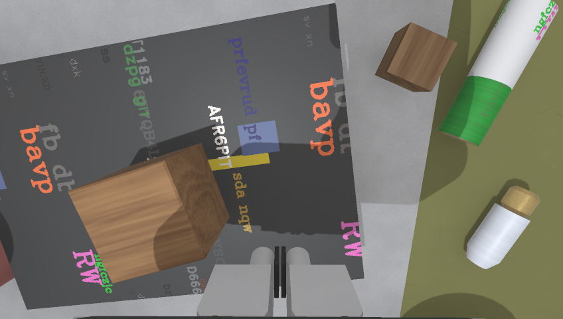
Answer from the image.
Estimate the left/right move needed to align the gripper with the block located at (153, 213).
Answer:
left by 4.9 cm
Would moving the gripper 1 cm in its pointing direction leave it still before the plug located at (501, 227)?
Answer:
yes
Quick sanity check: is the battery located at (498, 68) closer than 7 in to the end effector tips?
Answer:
yes
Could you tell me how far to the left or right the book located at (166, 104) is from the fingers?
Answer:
left by 5.7 cm
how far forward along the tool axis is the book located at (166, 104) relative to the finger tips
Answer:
3.1 cm
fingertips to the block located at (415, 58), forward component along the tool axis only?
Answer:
2.6 cm
